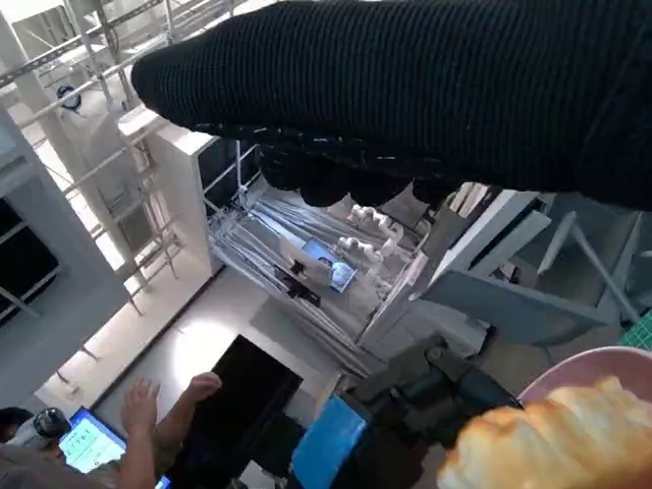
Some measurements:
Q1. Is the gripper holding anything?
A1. It isn't clear from this view whether the gripper is holding anything.

Q2. How far is the point at column 427, row 92 from where the picture was taken?
A2. 6.7 centimeters

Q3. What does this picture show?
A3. A tilted view of a cluttered indoor workspace with metal racks, a person's raised hands near a lit screen, a large black ribbed object across the top, and a golden-brown, bread-like item in a pink bowl-like container.

Q4. How far is the point at column 427, row 92 to pixel column 339, row 122?
A4. 1.6 centimeters

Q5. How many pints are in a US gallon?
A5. There are 8 pints in a US gallon.

Q6. Would you say pixel column 339, row 122 lies more than 15 centimeters from where the camera is? Return a boolean.
A6. false

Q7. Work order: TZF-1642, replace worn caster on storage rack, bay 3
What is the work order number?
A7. The work order number is TZF-1642.

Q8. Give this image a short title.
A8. Tilted view of a cluttered workspace

